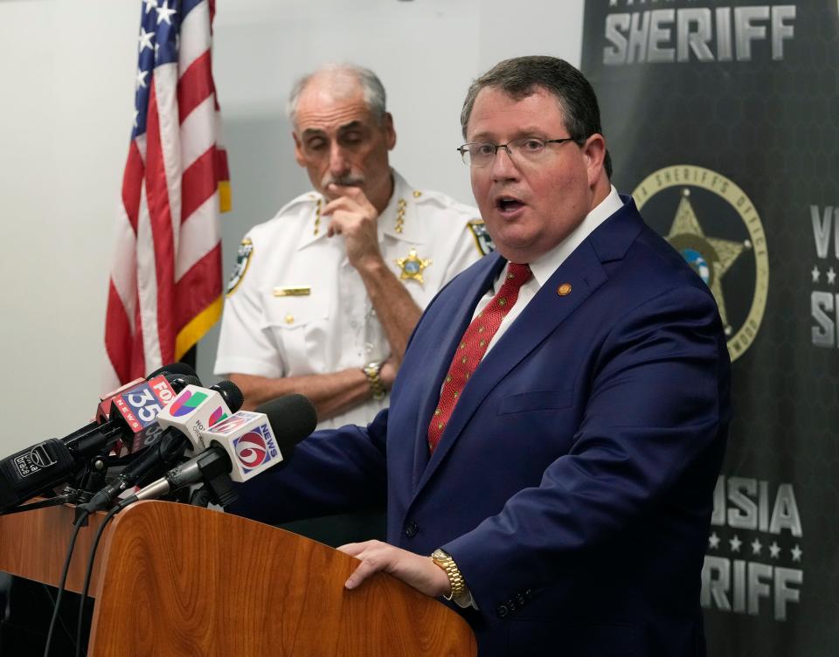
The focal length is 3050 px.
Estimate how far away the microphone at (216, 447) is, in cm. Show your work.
Edge pixels: (116, 509), (312, 405)
Real span parallel to the image plane ≈ 22.7 cm
Apparent span = √((312 − 116)² + (509 − 405)²) = 222 px
Depth = focal length × real span ÷ apparent span = 3050 × 22.7 ÷ 222 = 311.9 cm
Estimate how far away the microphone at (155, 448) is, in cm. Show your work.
Edge pixels: (76, 522), (240, 391)
Real span parallel to the image plane ≈ 21.5 cm
Apparent span = √((240 − 76)² + (522 − 391)²) = 210 px
Depth = focal length × real span ÷ apparent span = 3050 × 21.5 ÷ 210 = 312.3 cm
